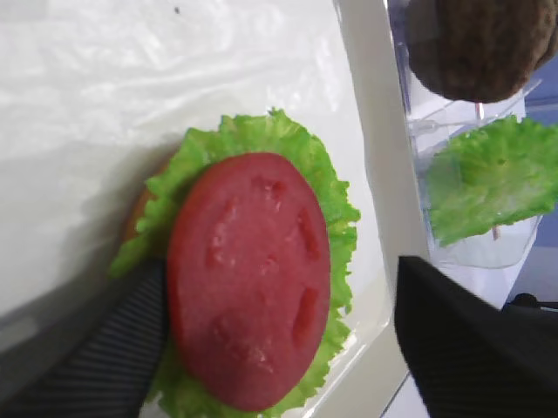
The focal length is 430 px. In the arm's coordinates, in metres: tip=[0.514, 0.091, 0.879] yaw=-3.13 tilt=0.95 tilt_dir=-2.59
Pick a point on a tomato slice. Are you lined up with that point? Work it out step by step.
Tomato slice: pixel (248, 273)
Spot straight below the gripper: (231, 280)
Gap right in the picture ≈ 0.008 m
Gap up in the picture ≈ 0.001 m
Picture right, in the arm's axes = (cos(yaw), sin(yaw)) = (cos(-3.13), sin(-3.13)) = (-1.000, -0.012)
Picture up, in the arm's axes = (-sin(yaw), cos(yaw)) = (0.012, -1.000)
Move = gap right * picture right + gap up * picture up = 0.008 * (-1.000, -0.012) + 0.001 * (0.012, -1.000) = (-0.008, -0.001) m
Goal = tip + move = (0.514, 0.091) + (-0.008, -0.001) = (0.506, 0.090) m
Distance to move = sqrt((-0.008)^2 + (-0.001)^2) = 0.008 m
Lined up (within 0.02 m)? 0.008 < 0.02, so yes
